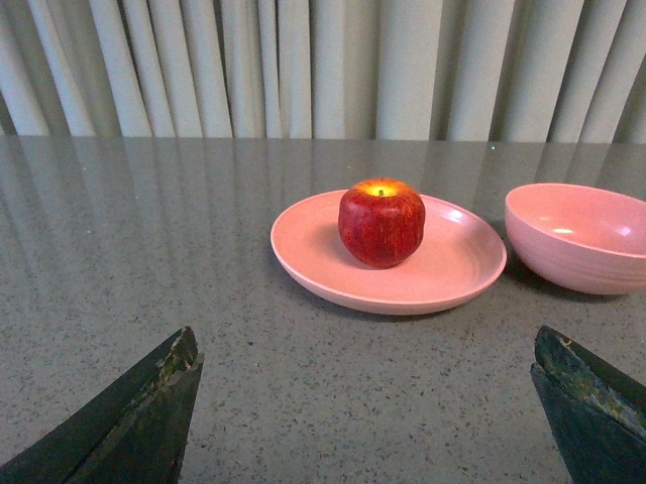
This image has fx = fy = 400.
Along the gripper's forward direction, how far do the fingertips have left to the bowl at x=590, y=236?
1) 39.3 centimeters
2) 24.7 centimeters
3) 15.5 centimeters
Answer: 2
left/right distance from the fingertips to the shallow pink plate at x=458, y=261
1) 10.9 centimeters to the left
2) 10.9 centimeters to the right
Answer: 2
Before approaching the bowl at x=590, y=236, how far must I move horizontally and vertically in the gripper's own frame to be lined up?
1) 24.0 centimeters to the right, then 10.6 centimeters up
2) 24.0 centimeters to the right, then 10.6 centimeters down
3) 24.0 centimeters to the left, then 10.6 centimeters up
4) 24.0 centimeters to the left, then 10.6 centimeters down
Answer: 2
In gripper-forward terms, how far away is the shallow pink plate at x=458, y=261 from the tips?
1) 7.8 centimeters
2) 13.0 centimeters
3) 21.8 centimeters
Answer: 3
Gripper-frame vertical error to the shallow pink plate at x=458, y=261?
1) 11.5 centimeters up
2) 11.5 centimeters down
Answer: 2
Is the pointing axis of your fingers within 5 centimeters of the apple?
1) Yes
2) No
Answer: 2
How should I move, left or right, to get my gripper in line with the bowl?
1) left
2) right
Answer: 2
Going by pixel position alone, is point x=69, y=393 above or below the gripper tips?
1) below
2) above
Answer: 1
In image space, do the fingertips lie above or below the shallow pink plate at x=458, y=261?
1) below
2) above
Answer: 1
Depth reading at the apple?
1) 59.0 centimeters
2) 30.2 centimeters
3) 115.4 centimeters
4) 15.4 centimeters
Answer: 2
